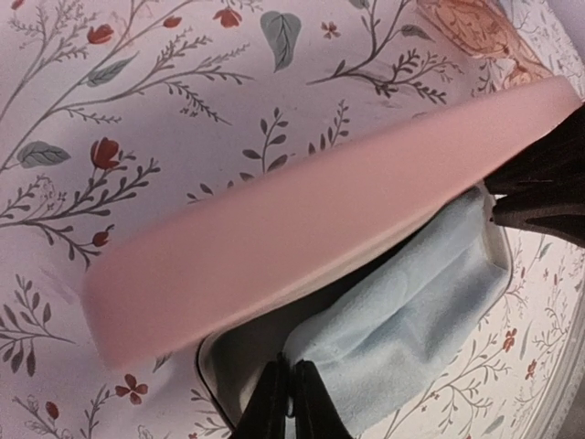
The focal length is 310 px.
The spot at pixel (216, 122) closer than the smooth matte pink lid located at (302, 238)? (yes/no)
No
I want to know how far the spot at pixel (303, 146) is from the smooth matte pink lid located at (302, 238).
A string stretched from the spot at pixel (303, 146) to the smooth matte pink lid located at (302, 238) would measure 8.6 cm.
is the spot at pixel (461, 329) further away than 30 cm from cam
(yes/no)
No
Is it the spot at pixel (119, 166) or the spot at pixel (462, 58) that's closer to the camera?
Comparing the spot at pixel (119, 166) with the spot at pixel (462, 58), the nearer to the camera is the spot at pixel (119, 166).
What's the range from the camera to the spot at pixel (281, 126)?
Along the camera's viewing axis, the spot at pixel (281, 126) is 12.1 cm out.
Give an estimate of the distance between the spot at pixel (461, 329) and the spot at pixel (281, 126).
In the real scene, the spot at pixel (461, 329) and the spot at pixel (281, 126) are separated by 12.2 cm, point to point.
Taking 20 cm as the threshold, is the spot at pixel (37, 326) beyond it from the camera? (yes/no)
No
is the spot at pixel (303, 146) closer than 7 cm to the camera
(yes/no)
No
